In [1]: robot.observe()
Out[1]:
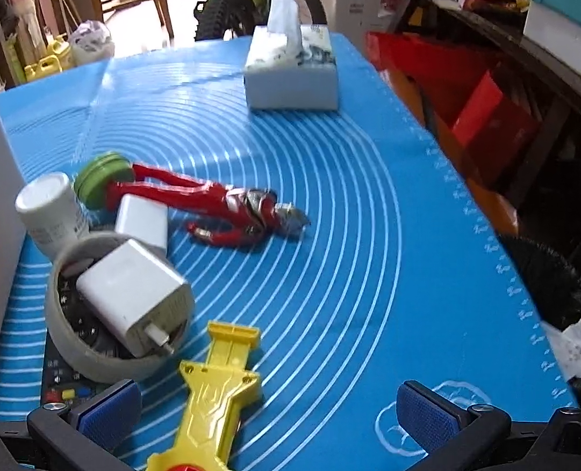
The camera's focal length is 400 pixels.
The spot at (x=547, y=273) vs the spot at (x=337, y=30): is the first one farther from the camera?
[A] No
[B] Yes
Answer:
[A] No
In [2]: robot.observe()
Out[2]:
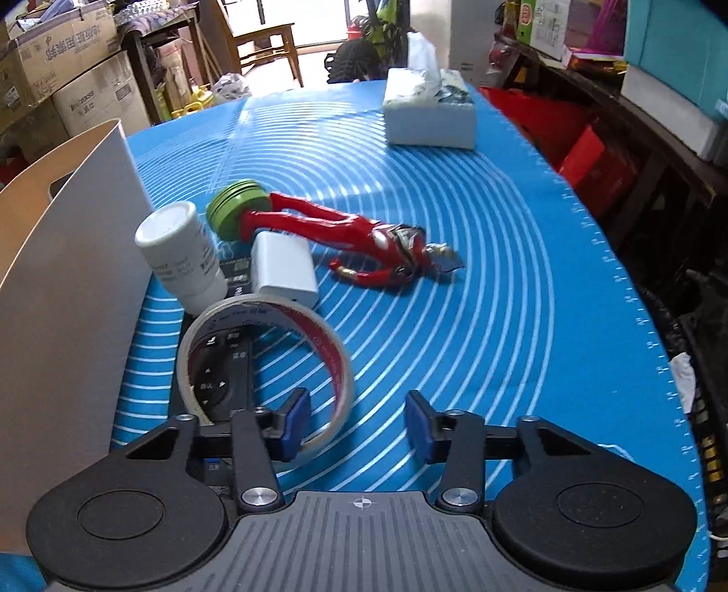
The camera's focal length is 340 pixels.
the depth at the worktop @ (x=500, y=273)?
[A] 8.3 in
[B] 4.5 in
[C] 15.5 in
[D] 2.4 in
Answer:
[A] 8.3 in
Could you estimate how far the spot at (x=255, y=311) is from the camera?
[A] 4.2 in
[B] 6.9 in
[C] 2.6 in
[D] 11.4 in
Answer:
[B] 6.9 in
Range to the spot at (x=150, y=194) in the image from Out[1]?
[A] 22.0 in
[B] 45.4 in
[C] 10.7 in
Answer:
[C] 10.7 in
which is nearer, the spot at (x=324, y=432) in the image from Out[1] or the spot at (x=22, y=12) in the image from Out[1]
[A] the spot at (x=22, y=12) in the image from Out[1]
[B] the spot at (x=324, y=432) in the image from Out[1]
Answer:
[B] the spot at (x=324, y=432) in the image from Out[1]
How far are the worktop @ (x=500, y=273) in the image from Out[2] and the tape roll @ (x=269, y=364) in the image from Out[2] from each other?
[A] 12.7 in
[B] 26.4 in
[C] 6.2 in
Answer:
[C] 6.2 in
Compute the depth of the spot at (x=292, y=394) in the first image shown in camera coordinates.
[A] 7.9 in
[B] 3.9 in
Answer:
[A] 7.9 in
